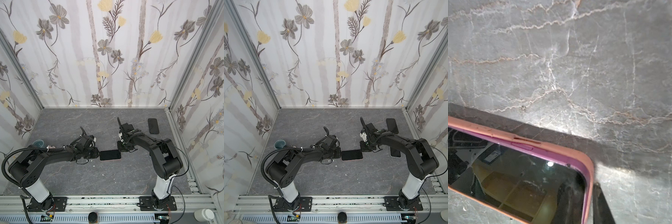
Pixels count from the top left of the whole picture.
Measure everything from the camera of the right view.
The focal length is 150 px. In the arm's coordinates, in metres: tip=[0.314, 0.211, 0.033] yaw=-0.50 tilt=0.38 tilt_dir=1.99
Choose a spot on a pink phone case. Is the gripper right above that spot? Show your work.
Pink phone case: at (589, 166)
Going straight down, the gripper lands at: (585, 183)
Gap right in the image ≈ 0.001 m
Gap up in the image ≈ 0.010 m
Image right, in the arm's axes = (cos(yaw), sin(yaw)) = (cos(-0.50), sin(-0.50)) = (0.878, -0.479)
Image up, in the arm's axes = (-sin(yaw), cos(yaw)) = (0.479, 0.878)
Move = gap right * image right + gap up * image up = 0.001 * (0.878, -0.479) + 0.010 * (0.479, 0.878) = (0.006, 0.008) m
Goal = tip + move = (0.314, 0.211) + (0.006, 0.008) = (0.320, 0.219) m
Length of the move = sqrt(0.006^2 + 0.008^2) = 0.010 m
Lined up (within 0.02 m)? 0.010 < 0.02, so yes
